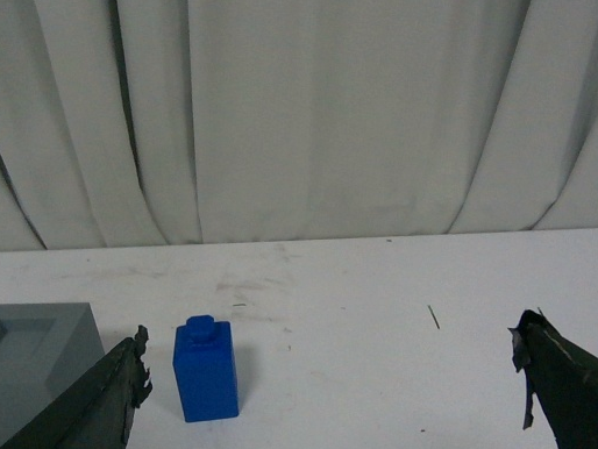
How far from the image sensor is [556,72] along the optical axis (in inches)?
20.03

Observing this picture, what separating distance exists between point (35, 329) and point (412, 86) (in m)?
0.438

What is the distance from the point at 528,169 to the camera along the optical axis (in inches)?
22.78

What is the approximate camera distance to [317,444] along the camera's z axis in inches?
14.22

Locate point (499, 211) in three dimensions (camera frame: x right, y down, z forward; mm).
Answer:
(261, -17, 618)

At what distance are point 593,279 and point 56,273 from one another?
0.650 metres

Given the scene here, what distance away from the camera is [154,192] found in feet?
1.821

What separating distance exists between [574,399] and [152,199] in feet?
1.747

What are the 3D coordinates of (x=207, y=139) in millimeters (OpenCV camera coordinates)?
(-102, -95, 515)

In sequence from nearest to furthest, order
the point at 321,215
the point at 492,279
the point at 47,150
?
the point at 47,150
the point at 492,279
the point at 321,215

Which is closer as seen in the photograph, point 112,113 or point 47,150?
point 112,113

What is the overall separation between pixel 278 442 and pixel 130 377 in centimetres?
30.7

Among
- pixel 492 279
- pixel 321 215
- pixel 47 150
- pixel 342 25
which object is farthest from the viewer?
pixel 321 215

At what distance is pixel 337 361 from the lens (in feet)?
1.445

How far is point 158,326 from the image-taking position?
482 millimetres

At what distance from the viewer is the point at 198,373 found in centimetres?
35.0

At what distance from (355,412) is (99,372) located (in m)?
0.345

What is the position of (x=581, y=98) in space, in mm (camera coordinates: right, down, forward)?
(317, -142, 539)

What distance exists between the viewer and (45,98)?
48.3 centimetres

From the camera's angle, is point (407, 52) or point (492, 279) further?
point (492, 279)

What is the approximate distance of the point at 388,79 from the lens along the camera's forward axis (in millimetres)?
503

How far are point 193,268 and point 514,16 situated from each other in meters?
0.452

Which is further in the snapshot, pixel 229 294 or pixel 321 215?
pixel 321 215
